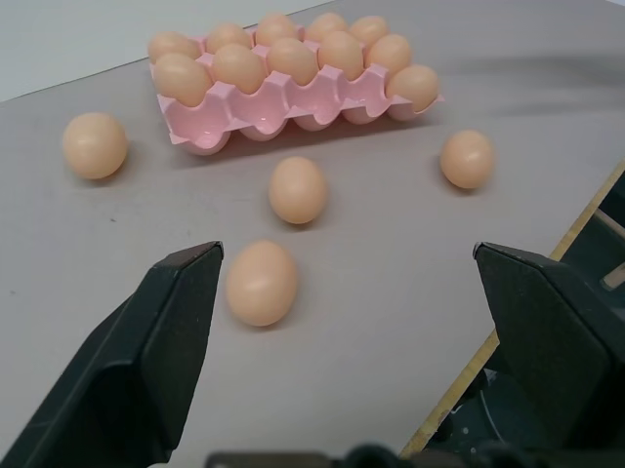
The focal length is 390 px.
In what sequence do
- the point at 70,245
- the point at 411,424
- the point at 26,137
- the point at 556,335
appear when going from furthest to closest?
the point at 26,137 → the point at 70,245 → the point at 411,424 → the point at 556,335

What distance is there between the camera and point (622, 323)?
6.4cm

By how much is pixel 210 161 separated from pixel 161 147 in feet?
0.13

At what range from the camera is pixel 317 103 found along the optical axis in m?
0.31

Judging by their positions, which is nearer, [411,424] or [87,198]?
[411,424]

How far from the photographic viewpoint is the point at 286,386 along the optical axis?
0.630 feet

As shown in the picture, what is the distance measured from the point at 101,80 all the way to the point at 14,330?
0.760 ft

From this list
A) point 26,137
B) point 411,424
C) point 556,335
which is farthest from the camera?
point 26,137

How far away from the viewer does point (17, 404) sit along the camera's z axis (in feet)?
0.57

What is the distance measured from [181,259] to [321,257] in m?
0.16

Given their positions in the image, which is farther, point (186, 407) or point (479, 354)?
point (479, 354)

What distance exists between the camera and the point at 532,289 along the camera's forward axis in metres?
0.08

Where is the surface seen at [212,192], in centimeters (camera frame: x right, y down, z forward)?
(-6.9, -3.0, 26.8)

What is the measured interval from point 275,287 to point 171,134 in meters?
0.14

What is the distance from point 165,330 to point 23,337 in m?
0.18

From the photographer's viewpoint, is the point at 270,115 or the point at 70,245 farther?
the point at 270,115

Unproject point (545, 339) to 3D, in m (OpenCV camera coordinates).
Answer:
(0.046, 0.020, 0.074)

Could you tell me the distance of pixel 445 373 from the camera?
0.21 m

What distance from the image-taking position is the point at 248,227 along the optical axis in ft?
0.83

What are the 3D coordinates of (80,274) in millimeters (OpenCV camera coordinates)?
(-132, 22, 218)

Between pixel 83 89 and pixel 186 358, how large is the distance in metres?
0.33

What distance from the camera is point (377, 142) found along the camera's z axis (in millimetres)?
322

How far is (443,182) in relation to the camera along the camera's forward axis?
30.0 centimetres
